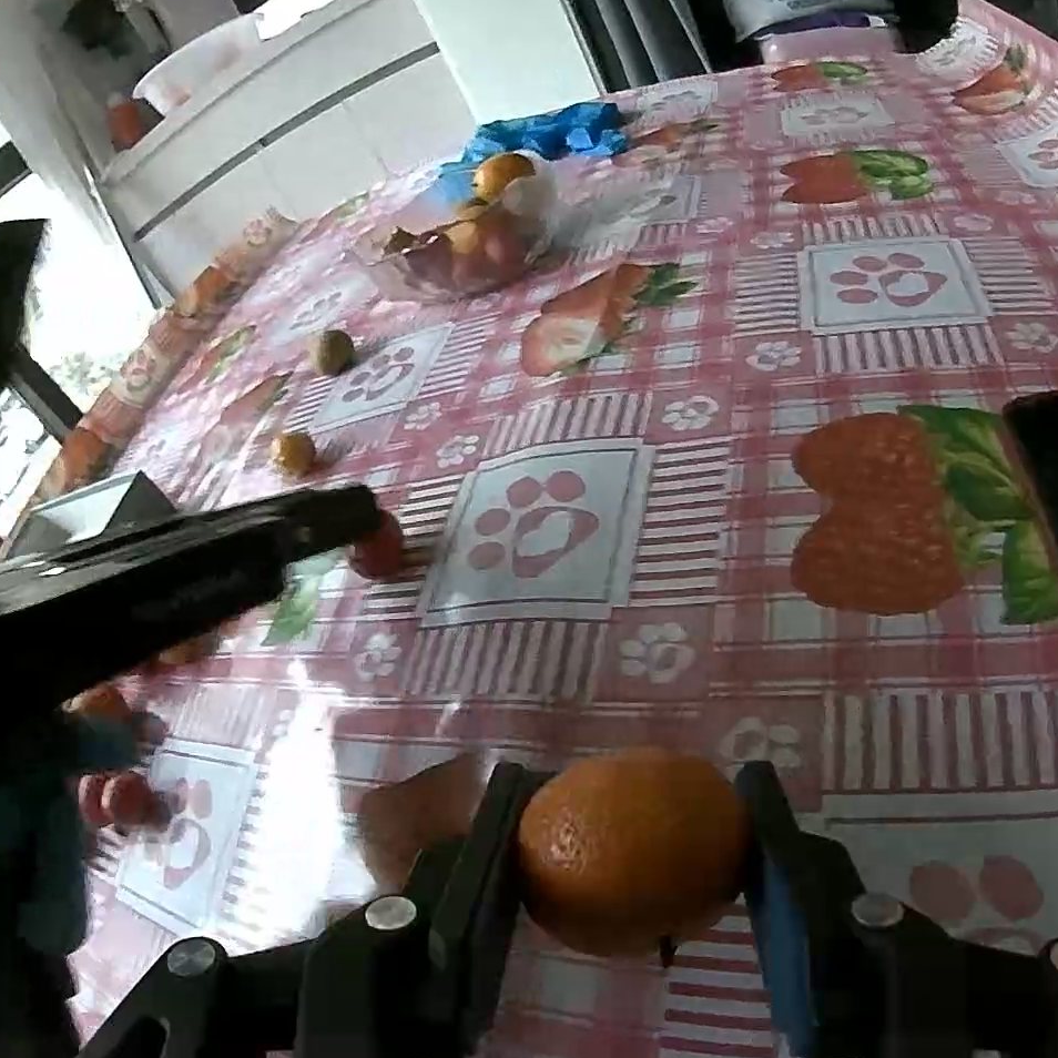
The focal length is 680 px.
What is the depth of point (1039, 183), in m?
0.253
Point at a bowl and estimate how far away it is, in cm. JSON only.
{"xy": [446, 247], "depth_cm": 31.2}
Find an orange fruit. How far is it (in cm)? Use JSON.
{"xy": [631, 848], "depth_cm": 8.8}
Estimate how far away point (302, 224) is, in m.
0.659
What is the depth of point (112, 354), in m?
1.580
